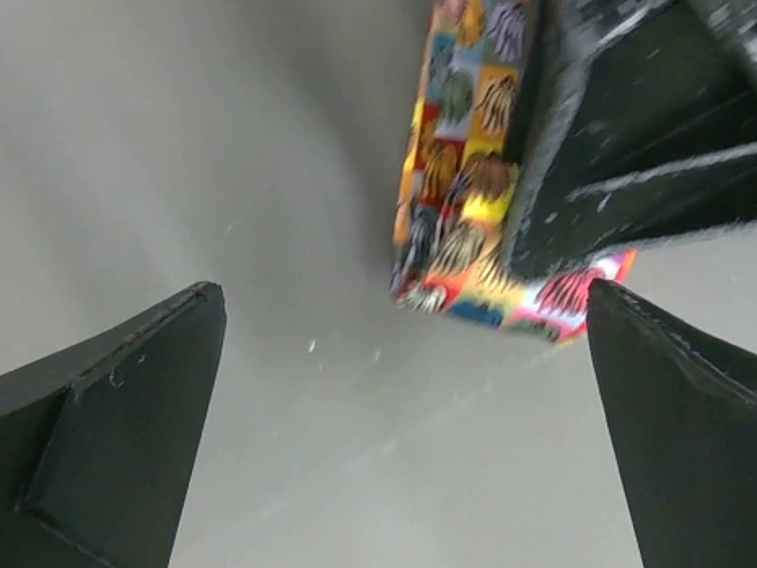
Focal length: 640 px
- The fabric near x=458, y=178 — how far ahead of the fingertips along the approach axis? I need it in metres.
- ~0.036 metres
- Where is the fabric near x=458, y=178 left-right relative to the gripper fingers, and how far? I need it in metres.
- right 0.015 metres
